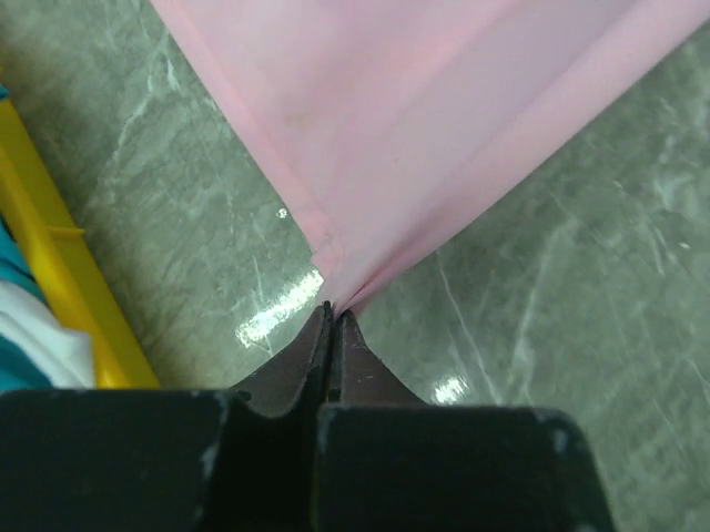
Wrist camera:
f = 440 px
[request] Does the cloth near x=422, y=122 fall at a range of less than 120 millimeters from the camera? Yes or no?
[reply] No.
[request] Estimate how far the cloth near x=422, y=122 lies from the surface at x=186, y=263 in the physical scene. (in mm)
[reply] My estimate is 177 millimeters.
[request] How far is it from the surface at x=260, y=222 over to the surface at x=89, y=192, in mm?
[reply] It comes to 121 millimeters.
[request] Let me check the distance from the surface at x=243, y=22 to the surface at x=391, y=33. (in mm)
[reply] ~96 millimeters
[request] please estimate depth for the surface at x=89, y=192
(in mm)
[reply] 294 millimeters from the camera.
